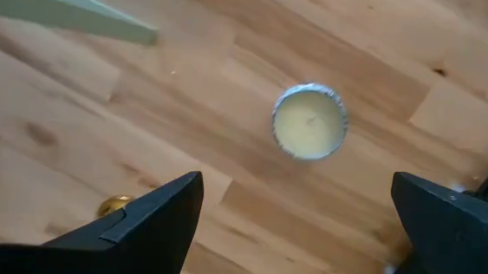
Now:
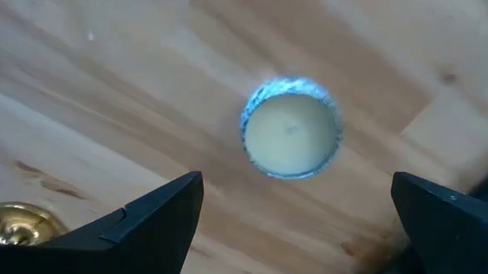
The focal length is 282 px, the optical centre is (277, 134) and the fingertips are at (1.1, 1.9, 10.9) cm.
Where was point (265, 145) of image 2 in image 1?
[290, 133]
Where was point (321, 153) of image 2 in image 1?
[334, 137]
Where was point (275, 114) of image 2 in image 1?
[293, 107]
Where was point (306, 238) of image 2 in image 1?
[339, 225]
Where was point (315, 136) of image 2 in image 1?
[328, 124]
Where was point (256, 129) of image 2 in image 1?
[282, 120]
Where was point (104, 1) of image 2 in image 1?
[181, 49]
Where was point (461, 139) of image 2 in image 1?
[467, 123]
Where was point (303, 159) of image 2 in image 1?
[322, 143]
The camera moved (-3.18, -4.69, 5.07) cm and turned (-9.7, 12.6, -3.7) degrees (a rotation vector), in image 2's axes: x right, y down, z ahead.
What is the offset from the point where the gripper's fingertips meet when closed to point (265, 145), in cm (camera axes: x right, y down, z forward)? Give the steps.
In image 1: (290, 133)
Lens distortion: small
With the camera's turn undone = (290, 133) rotated by (9.7, -12.6, 3.7) degrees = (229, 83)
Disparity in y = 83 - 145 = -62 px
Pixels from centre = 83 - 134 = -51 px
Depth = (focal length × move down - pixels from centre × move ahead) / disparity = (282 × (-4.69) - (-51) × 5.07) / (-62) = (-1322.58 - (-258.57)) / (-62) = -1064.01 / (-62) = 17.2 cm
Right of the camera = (x - centre x) × depth / focal length = (265 - 277) × 17.2 / 282 = -0.7 cm
Down from the camera = (y - centre y) × depth / focal length = (145 - 134) × 17.2 / 282 = 0.7 cm
Offset = (right, down, depth) - fingertips = (-0.7, 0.7, 17.2) - (1.1, 1.9, 10.9) = (-1.8, -1.2, 6.3) cm
Is that point where the fingertips would close? no
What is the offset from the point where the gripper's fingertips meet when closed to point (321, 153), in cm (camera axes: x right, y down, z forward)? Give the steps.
In image 1: (334, 137)
Lens distortion: small
With the camera's turn undone = (334, 137) rotated by (9.7, -12.6, 3.7) degrees = (273, 91)
Disparity in y = 91 - 153 = -62 px
Pixels from centre = 91 - 134 = -43 px
Depth = (focal length × move down - pixels from centre × move ahead) / disparity = (282 × (-4.69) - (-43) × 5.07) / (-62) = (-1322.58 - (-218.01)) / (-62) = -1104.57 / (-62) = 17.8 cm
Right of the camera = (x - centre x) × depth / focal length = (321 - 277) × 17.8 / 282 = 2.8 cm
Down from the camera = (y - centre y) × depth / focal length = (153 - 134) × 17.8 / 282 = 1.2 cm
Offset = (right, down, depth) - fingertips = (2.8, 1.2, 17.8) - (1.1, 1.9, 10.9) = (1.7, -0.7, 6.9) cm
Is that point where the fingertips would close? no
